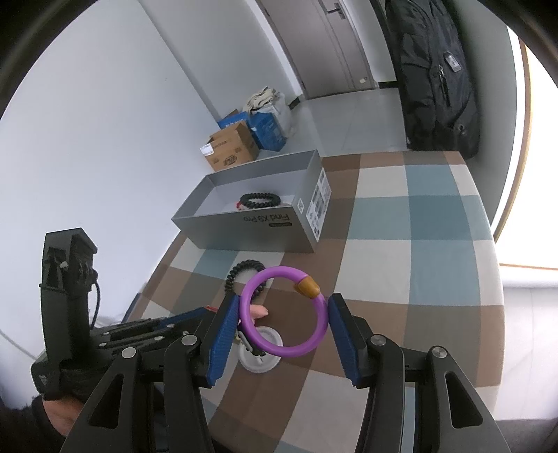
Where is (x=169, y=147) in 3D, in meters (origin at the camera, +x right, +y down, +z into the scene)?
(-0.623, -0.513, 0.959)

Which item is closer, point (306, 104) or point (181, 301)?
point (181, 301)

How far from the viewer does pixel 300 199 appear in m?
0.177

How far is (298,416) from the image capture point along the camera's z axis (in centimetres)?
11.5

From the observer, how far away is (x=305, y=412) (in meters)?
0.115

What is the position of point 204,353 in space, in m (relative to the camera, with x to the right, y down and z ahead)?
(-0.030, 0.041, 0.068)

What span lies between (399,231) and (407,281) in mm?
52

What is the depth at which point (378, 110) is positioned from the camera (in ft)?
4.319

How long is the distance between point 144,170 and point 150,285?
0.870m

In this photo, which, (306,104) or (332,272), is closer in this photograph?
(332,272)

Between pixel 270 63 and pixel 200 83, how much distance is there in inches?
40.28

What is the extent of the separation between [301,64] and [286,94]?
447mm

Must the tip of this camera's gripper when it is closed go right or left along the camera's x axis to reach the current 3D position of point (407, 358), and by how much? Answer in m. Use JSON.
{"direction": "right", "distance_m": 0.045}

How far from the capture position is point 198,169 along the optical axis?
44.98 inches

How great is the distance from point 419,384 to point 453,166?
25.9 cm

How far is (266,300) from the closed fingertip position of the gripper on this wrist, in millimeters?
69

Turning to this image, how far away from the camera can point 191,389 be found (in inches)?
1.95

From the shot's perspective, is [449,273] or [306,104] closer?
[449,273]

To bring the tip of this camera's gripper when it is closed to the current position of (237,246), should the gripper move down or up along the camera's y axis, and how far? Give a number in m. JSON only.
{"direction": "up", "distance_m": 0.031}

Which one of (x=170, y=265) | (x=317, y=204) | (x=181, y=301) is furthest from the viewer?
(x=170, y=265)

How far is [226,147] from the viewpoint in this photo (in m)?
1.052

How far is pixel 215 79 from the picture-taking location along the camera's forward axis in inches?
44.86

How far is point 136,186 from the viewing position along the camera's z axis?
84.6cm

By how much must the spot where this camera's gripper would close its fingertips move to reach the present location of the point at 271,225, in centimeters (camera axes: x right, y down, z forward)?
(-1.3, -5.1, 6.5)

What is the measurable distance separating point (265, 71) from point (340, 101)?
30.96 inches

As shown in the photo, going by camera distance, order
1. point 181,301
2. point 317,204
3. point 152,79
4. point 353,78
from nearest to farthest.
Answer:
point 317,204 < point 181,301 < point 152,79 < point 353,78

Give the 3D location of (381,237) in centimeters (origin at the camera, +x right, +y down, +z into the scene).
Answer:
(8.9, -0.5, 18.6)
